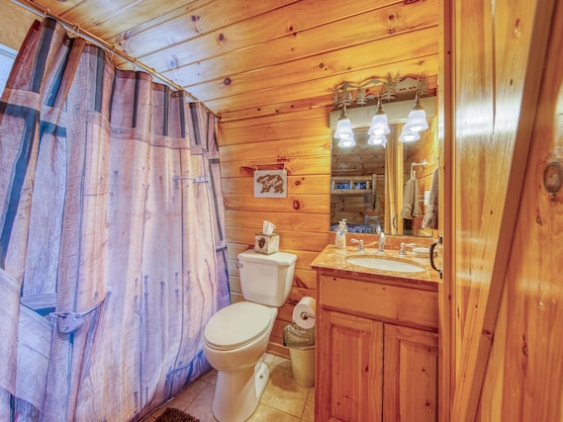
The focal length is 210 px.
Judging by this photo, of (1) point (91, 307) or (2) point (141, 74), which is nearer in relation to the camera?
(1) point (91, 307)

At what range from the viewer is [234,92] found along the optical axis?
5.11ft

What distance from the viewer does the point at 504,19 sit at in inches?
14.6

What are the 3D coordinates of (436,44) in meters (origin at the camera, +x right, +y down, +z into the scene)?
(0.79, -0.85, 1.13)

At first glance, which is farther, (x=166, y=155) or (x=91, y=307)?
(x=166, y=155)

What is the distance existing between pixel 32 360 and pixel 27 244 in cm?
46

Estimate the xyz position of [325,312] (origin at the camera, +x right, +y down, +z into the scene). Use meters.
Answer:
(0.21, 0.51, 1.08)

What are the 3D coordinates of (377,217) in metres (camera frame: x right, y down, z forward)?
(0.65, 0.04, 1.49)

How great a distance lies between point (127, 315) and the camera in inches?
41.1

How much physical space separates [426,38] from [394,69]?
0.21 m

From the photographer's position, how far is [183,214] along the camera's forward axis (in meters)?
1.33

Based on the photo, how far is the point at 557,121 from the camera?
0.90ft

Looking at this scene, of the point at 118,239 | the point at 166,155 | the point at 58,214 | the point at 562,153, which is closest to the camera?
the point at 562,153

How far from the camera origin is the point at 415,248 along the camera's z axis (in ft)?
4.26

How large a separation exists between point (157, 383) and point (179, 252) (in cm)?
74

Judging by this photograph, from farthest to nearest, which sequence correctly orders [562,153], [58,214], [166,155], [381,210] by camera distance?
[381,210] → [166,155] → [58,214] → [562,153]

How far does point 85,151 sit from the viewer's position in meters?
0.87

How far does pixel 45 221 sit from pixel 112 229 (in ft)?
0.77

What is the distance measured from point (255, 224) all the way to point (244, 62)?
1134mm

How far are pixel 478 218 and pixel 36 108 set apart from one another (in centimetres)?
137

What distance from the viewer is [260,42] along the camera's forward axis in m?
1.15

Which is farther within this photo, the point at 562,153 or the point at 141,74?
the point at 141,74

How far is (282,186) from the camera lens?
66.2 inches
